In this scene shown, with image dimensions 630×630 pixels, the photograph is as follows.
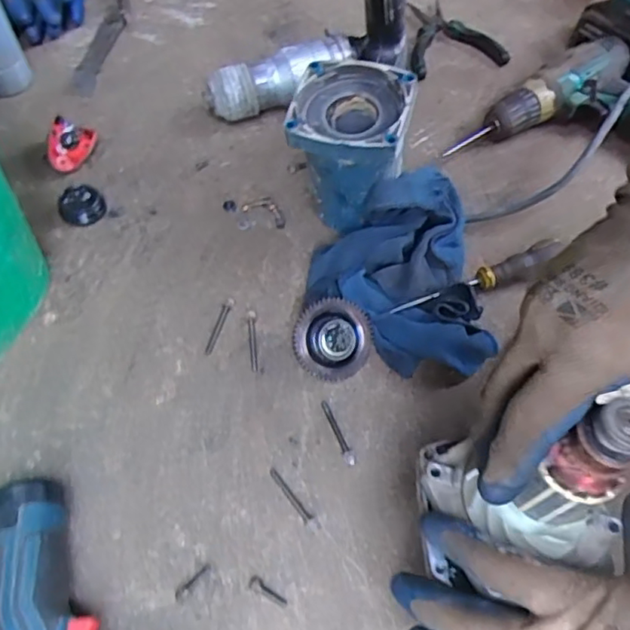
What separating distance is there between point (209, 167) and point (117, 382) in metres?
0.245

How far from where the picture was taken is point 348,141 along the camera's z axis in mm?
445

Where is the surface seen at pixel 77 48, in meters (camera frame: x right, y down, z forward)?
(-0.281, -0.316, 0.702)

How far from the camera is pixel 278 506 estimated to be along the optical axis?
0.433 metres

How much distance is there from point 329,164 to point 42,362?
0.287 metres

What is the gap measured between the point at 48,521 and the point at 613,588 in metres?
0.332

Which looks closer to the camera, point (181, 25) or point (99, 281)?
point (99, 281)

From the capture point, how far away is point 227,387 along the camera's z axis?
0.480 m

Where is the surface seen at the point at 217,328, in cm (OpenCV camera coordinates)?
(-8.4, 1.2, 50.6)

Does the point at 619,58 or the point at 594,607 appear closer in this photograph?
the point at 594,607

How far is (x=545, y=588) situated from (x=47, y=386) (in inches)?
15.25

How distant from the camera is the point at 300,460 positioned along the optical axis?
1.478 ft

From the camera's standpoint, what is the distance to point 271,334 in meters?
0.506

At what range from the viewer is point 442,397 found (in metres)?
0.478

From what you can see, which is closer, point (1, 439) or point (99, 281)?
point (1, 439)

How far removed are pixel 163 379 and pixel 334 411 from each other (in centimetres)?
14.1

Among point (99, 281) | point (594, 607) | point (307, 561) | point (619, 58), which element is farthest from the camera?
point (619, 58)

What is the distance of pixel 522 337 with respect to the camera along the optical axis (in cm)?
26.4

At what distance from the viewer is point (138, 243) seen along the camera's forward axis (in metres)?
0.554

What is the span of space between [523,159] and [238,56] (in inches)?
13.95

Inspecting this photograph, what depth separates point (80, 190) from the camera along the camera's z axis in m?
0.570

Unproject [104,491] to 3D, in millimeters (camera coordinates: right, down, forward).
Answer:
(-156, 131, 437)

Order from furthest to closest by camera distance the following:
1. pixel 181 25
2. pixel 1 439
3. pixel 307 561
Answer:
pixel 181 25 > pixel 1 439 > pixel 307 561
